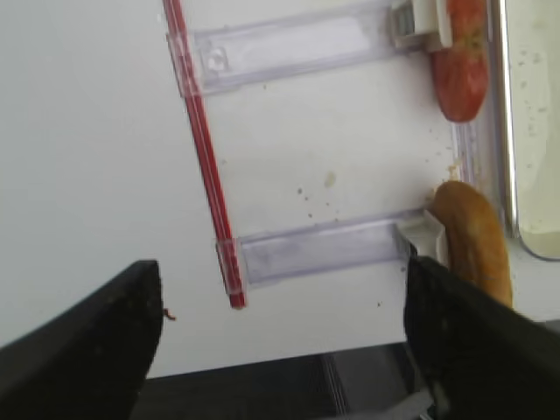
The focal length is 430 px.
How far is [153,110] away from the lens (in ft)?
0.902

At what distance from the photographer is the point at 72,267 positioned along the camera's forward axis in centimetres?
30.1

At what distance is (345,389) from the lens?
1.130 ft

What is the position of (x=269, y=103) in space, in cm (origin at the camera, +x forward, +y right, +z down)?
(27.4, -0.8, -5.5)

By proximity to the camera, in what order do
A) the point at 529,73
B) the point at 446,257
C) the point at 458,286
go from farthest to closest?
the point at 529,73 > the point at 446,257 > the point at 458,286

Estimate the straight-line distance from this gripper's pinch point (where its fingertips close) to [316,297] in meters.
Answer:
0.192

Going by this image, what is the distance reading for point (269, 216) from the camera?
0.957 feet

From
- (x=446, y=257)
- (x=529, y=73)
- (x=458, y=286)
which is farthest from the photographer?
(x=529, y=73)

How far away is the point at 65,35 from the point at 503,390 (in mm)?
286

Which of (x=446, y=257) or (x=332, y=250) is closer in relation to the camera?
(x=446, y=257)

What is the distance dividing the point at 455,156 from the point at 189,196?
0.177 m

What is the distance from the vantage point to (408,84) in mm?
270

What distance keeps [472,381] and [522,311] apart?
0.263 metres

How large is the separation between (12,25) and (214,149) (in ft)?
0.466

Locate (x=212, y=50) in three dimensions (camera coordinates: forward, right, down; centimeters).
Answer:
(26.6, -4.3, -8.6)

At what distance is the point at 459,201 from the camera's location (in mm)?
224

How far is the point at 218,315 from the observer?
30.9 cm

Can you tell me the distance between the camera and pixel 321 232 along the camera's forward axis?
294 mm

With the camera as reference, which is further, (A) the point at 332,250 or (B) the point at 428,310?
(A) the point at 332,250

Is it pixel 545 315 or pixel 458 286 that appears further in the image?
pixel 545 315

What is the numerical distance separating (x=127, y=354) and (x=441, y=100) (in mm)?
221

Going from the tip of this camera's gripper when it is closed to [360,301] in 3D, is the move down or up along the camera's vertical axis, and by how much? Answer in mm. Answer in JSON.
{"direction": "down", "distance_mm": 52}

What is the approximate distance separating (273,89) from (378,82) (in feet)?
0.217

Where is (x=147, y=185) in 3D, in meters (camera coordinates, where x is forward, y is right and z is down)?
(0.287, -0.089, -0.003)

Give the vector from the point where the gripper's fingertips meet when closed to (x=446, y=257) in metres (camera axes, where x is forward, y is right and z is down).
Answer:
(0.123, 0.093, 0.011)

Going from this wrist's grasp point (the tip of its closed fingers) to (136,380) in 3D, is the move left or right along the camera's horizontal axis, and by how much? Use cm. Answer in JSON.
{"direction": "left", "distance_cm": 3.5}

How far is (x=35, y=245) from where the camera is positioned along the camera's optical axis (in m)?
0.297
